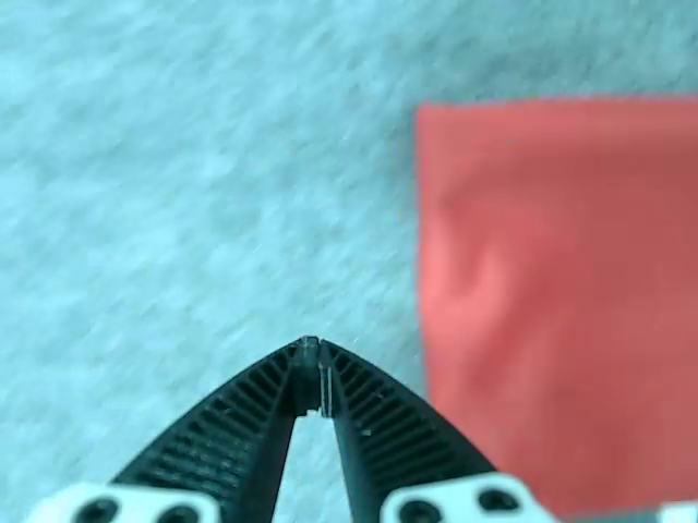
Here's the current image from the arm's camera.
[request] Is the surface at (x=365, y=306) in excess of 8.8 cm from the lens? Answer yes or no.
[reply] yes
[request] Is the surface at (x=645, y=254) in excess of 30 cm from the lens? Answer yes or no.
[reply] no
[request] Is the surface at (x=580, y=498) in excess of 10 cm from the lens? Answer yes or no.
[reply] yes
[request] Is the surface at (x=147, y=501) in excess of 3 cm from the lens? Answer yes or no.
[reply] yes
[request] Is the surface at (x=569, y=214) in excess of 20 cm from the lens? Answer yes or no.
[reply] no
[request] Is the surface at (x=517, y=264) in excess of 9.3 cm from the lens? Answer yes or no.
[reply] yes
